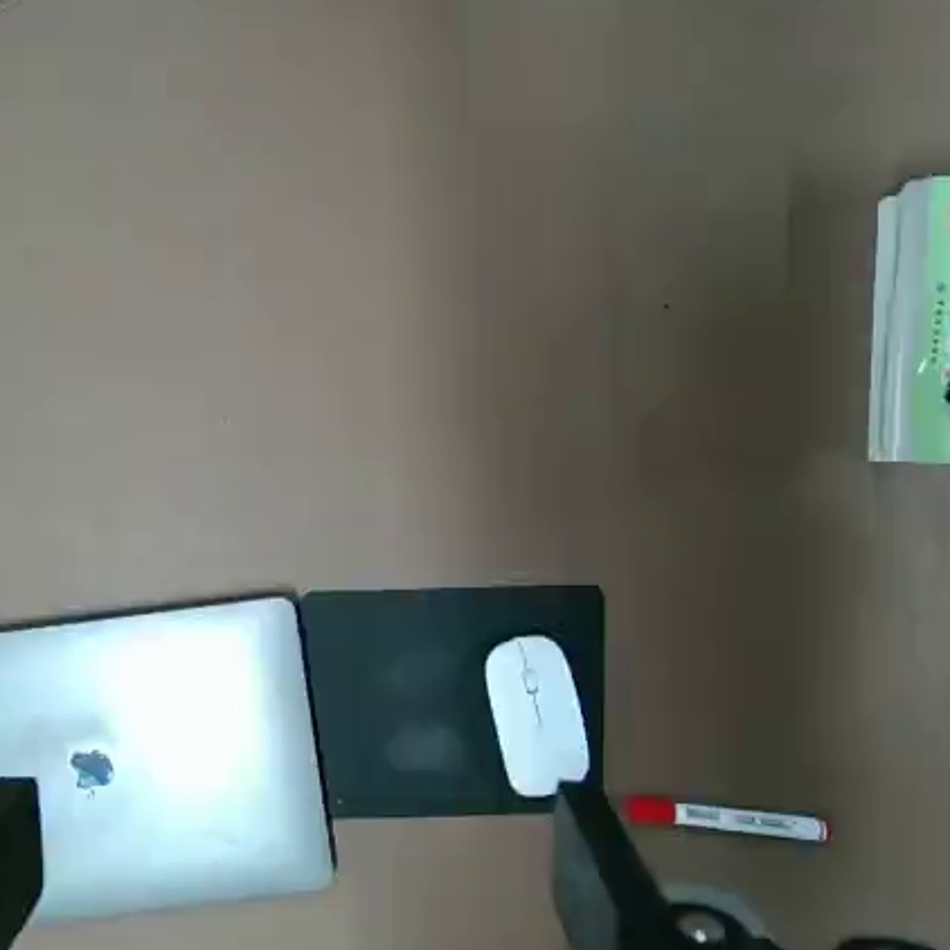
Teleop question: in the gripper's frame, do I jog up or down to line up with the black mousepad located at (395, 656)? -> Down.
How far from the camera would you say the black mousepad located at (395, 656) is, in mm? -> Roughly 599 millimetres.
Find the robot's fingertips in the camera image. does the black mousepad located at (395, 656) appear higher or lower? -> Higher.
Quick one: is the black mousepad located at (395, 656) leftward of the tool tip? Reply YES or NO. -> NO.
